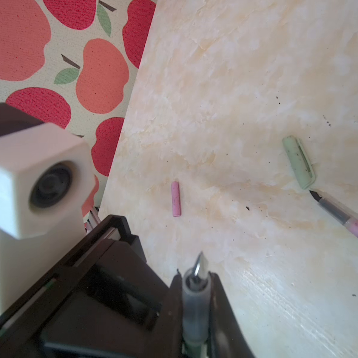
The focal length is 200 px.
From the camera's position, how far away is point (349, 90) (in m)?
0.185

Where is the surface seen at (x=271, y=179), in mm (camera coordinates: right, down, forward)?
(113, 1, 236)

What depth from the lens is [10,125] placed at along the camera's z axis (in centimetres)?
7.9

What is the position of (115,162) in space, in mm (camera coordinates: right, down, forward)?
(-182, -46, 598)

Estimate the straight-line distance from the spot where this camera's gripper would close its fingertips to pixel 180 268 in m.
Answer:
0.255

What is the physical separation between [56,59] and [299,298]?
661 mm

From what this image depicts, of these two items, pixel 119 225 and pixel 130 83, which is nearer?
pixel 119 225

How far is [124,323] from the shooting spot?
9.6 centimetres

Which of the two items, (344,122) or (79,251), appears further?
(344,122)

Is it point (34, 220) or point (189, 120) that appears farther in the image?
point (189, 120)

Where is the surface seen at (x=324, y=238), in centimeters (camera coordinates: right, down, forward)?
(14.3, 5.4, 18.8)

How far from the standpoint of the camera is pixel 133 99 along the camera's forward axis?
0.564 m

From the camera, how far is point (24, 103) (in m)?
0.508

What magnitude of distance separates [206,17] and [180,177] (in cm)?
29.2

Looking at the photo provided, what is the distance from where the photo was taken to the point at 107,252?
0.413 feet

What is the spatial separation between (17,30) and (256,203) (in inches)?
23.91

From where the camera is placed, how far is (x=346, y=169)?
0.180 meters

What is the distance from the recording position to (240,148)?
10.81 inches

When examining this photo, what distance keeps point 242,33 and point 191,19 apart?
0.164 meters

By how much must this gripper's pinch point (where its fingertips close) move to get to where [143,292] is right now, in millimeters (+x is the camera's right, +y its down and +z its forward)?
(-25, 9, 12)

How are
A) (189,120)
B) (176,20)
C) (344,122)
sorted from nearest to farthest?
1. (344,122)
2. (189,120)
3. (176,20)

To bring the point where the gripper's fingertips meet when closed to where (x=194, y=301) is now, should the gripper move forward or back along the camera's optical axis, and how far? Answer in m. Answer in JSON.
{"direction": "back", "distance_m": 0.024}

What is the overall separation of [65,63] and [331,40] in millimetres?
576

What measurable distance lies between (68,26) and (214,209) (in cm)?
55.7

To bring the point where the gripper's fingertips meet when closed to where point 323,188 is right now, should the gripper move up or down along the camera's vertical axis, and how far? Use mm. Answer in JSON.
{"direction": "up", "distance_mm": 38}

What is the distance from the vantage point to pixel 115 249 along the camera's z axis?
12.7cm

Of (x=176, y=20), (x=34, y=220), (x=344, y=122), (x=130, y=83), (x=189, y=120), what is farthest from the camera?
(x=130, y=83)
